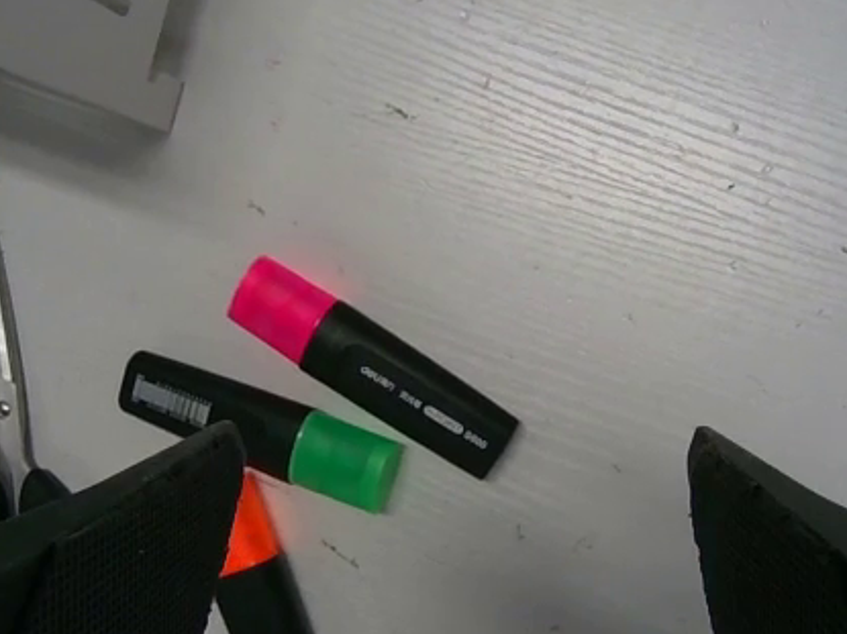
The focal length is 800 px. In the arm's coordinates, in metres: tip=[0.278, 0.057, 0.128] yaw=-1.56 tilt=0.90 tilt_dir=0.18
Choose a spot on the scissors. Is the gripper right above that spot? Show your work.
Scissors: at (21, 486)
Where the gripper would land: (553, 402)
Offset right in the picture ≈ -0.205 m
Offset up in the picture ≈ -0.036 m
Picture right, in the arm's axes = (cos(yaw), sin(yaw)) = (cos(-1.56), sin(-1.56)) = (0.011, -1.000)
Picture up, in the arm's axes = (-sin(yaw), cos(yaw)) = (1.000, 0.011)
Move = offset right × picture right + offset up × picture up = -0.205 × (0.011, -1.000) + (-0.036) × (1.000, 0.011) = (-0.038, 0.205) m
Goal = tip + move = (0.278, 0.057) + (-0.038, 0.205) = (0.240, 0.262) m
Length of the move = √((-0.038)² + 0.205²) = 0.208 m
Lined up (within 0.02 m)? 0.208 ≥ 0.02, so no
